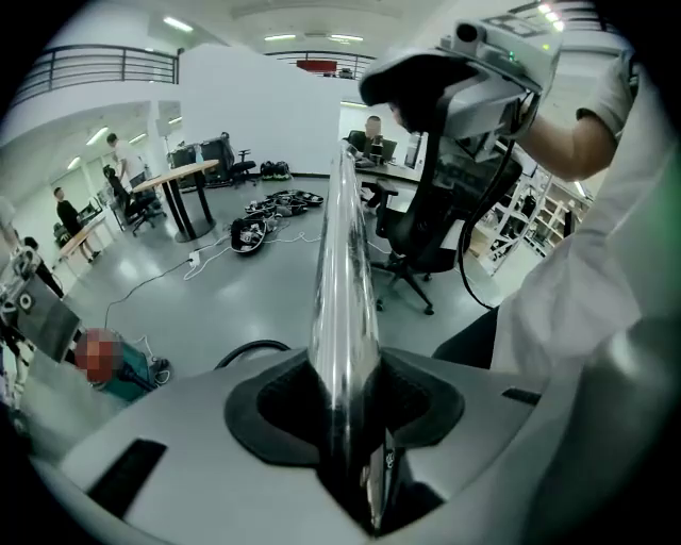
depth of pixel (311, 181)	11.0 feet.
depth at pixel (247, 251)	4.3 feet.
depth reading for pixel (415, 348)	3.0 feet.
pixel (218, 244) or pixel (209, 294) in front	Pixel (209, 294).
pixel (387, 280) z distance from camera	4.3 feet.
